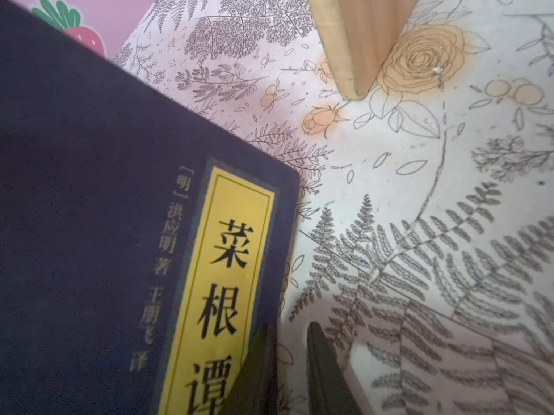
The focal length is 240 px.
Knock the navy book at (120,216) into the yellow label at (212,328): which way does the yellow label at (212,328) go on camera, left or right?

Right

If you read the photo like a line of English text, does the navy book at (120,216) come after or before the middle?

Before

